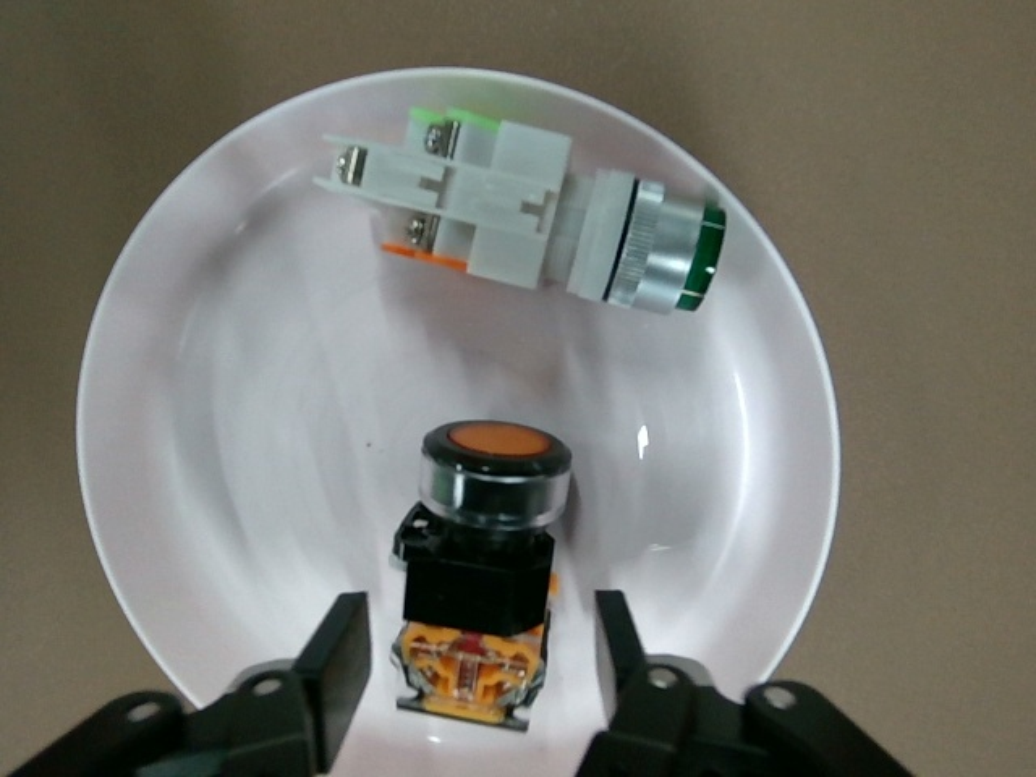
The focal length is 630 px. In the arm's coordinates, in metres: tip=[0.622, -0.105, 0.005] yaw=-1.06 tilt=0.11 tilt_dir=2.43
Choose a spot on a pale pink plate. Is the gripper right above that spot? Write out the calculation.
Pale pink plate: at (178, 405)
Where the gripper would land: (480, 619)
Offset right in the picture ~ -0.082 m
Offset up in the picture ~ 0.056 m
Picture right, in the arm's axes = (cos(yaw), sin(yaw)) = (cos(-1.06), sin(-1.06)) = (0.489, -0.872)
Picture up, in the arm's axes = (-sin(yaw), cos(yaw)) = (0.872, 0.489)
Move = offset right * picture right + offset up * picture up = -0.082 * (0.489, -0.872) + 0.056 * (0.872, 0.489) = (0.009, 0.099) m
New position = tip + move = (0.622, -0.105) + (0.009, 0.099) = (0.631, -0.006) m
Length of the move = sqrt(0.009**2 + 0.099**2) = 0.099 m
Lined up (within 0.02 m)? 0.099 >= 0.02, so no
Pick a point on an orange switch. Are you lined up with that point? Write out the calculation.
Orange switch: at (486, 543)
Where the gripper would land: (480, 619)
Offset right in the picture ~ 0.006 m
Offset up in the picture ~ 0.029 m
Picture right, in the arm's axes = (cos(yaw), sin(yaw)) = (cos(-1.06), sin(-1.06)) = (0.489, -0.872)
Picture up, in the arm's axes = (-sin(yaw), cos(yaw)) = (0.872, 0.489)
Move = offset right * picture right + offset up * picture up = 0.006 * (0.489, -0.872) + 0.029 * (0.872, 0.489) = (0.028, 0.009) m
New position = tip + move = (0.622, -0.105) + (0.028, 0.009) = (0.650, -0.096) m
Length of the move = sqrt(0.028**2 + 0.009**2) = 0.029 m
Lined up (within 0.02 m)? 0.029 >= 0.02, so no
